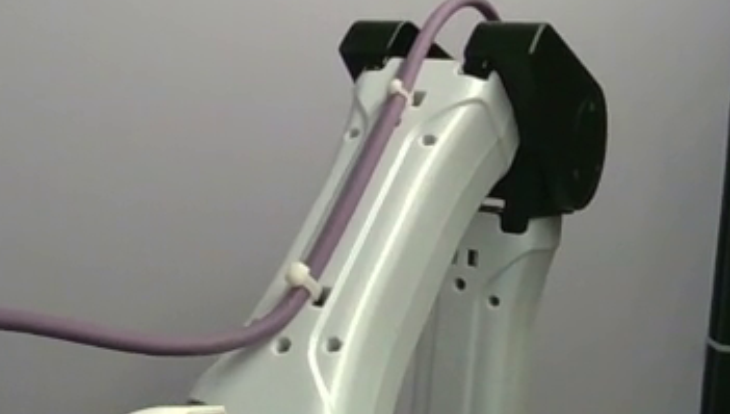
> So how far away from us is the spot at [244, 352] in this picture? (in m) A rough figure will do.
0.32 m
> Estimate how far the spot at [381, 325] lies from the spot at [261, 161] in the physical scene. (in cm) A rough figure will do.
46 cm
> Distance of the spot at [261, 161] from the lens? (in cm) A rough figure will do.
77 cm
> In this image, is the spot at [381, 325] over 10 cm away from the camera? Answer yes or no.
yes
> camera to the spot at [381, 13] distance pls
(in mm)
759 mm
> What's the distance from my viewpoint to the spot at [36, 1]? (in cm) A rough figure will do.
75 cm
